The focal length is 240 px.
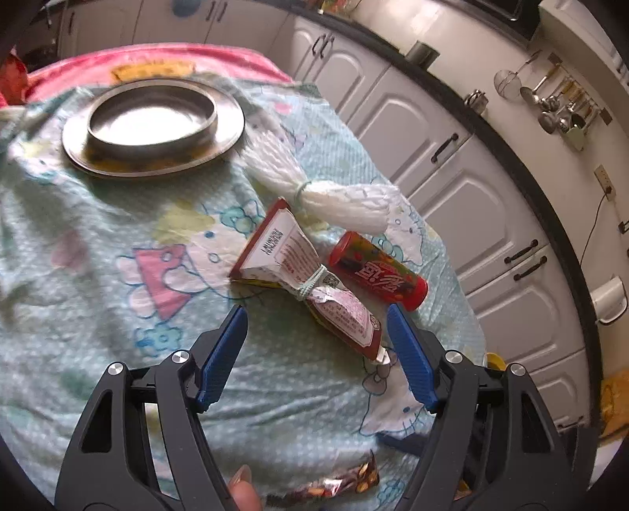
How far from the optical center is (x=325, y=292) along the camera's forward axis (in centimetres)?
14.9

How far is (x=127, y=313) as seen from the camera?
102mm

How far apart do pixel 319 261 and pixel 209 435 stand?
0.126 metres

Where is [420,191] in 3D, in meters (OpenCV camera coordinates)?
(0.357, -0.198, 0.743)

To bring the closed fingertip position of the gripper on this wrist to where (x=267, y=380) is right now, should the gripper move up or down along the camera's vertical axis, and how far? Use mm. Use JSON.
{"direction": "down", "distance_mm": 43}

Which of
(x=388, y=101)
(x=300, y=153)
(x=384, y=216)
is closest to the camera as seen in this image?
(x=384, y=216)

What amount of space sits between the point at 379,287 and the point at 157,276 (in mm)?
165

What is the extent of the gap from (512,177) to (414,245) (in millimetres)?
520

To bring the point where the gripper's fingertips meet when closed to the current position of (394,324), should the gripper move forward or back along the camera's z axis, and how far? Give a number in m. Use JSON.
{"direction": "back", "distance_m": 0.024}

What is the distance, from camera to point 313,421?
126mm

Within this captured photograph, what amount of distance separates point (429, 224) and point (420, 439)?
0.734 metres

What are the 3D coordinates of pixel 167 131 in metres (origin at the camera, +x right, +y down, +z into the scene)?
(-0.141, -0.114, 0.180)

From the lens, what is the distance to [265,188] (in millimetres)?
189

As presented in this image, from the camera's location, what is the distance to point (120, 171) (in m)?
0.131

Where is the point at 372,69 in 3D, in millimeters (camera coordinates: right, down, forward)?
(221, -690, 717)

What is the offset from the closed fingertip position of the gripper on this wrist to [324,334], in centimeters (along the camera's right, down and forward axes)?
(0.7, 2.4, 3.3)

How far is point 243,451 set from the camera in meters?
0.094

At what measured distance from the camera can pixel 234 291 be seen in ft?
0.489

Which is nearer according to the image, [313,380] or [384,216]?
[313,380]

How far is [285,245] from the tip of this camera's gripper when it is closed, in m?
0.042

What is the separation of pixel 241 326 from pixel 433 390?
86 millimetres

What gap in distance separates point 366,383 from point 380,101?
89.9 centimetres

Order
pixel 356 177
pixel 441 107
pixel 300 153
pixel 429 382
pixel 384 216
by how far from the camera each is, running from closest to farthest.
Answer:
pixel 429 382
pixel 384 216
pixel 300 153
pixel 356 177
pixel 441 107

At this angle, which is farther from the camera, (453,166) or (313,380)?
(453,166)

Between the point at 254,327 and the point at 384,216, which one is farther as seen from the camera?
the point at 384,216

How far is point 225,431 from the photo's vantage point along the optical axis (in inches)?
3.81

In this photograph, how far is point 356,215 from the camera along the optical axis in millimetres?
172
